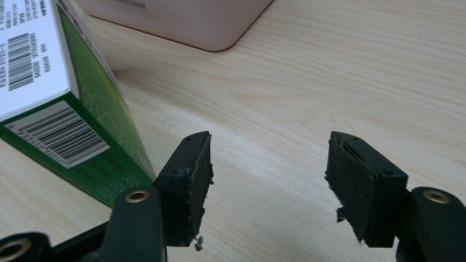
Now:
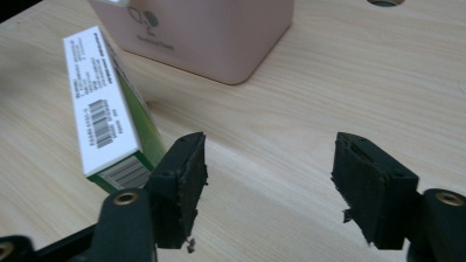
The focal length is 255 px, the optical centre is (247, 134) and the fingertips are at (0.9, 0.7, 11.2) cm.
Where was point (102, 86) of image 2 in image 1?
[31, 18]
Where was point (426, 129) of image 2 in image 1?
[438, 98]
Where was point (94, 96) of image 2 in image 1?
[17, 30]
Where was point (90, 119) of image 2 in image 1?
[6, 56]
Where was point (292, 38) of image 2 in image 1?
[283, 4]
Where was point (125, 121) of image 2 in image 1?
[57, 58]
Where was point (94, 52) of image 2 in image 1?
out of view
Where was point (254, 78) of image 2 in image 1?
[239, 45]
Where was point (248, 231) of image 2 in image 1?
[231, 216]
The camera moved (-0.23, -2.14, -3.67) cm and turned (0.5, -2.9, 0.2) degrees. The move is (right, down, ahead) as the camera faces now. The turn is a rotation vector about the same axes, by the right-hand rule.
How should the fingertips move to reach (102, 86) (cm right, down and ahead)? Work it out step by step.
Same point in image 1: (31, 18)
Lens distortion: small
Corrected for the turn = (31, 18) rotated by (-0.5, 2.9, -0.2) degrees = (53, 26)
Parallax in y = 26 - 86 = -60 px
Pixels from centre = 26 - 134 = -108 px
Depth = (focal length * move down - pixels from centre * move ahead) / parallax = (255 * (-2.14) - (-108) * (-3.67)) / (-60) = (-545.7 - 396.36) / (-60) = -942.06 / (-60) = 15.7 cm
Right of the camera = (x - centre x) * depth / focal length = (102 - 247) * 15.7 / 255 = -8.9 cm
Down from the camera = (y - centre y) * depth / focal length = (86 - 134) * 15.7 / 255 = -3.0 cm
From the fingertips = (right, down, depth) - fingertips = (-8.9, -3.0, 15.7) - (0.9, 0.7, 11.2) = (-9.8, -3.7, 4.5) cm
Between the fingers? no
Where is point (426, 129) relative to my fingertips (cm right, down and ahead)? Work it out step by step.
Same point in image 1: (438, 98)
Lens distortion: small
Corrected for the turn = (438, 98) rotated by (-0.5, 2.9, -0.2) degrees = (459, 98)
Parallax in x = 459 - 426 = 33 px
Pixels from centre = 459 - 247 = 212 px
Depth = (focal length * move right - pixels from centre * move ahead) / parallax = (255 * (-0.23) - 212 * (-3.67)) / 33 = (-58.65 - (-778.04)) / 33 = 719.39 / 33 = 21.8 cm
Right of the camera ≈ 15.5 cm
Down from the camera ≈ -0.4 cm
From the fingertips = (right, down, depth) - fingertips = (15.5, -0.4, 21.8) - (0.9, 0.7, 11.2) = (14.6, -1.1, 10.6) cm
Between the fingers? no
